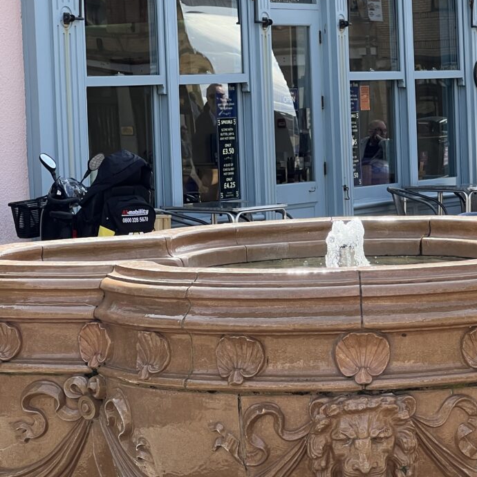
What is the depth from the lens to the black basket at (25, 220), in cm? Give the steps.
Opposite edges: (28, 199), (28, 239)
Real span across the view: about 27.6 cm
Span in pixels = 239 - 199 = 40 px
Focal length: about 1230 px
Distance from the camera = focal length * real span / span in pixels = 1230 * 27.6 / 40 = 848.7 cm
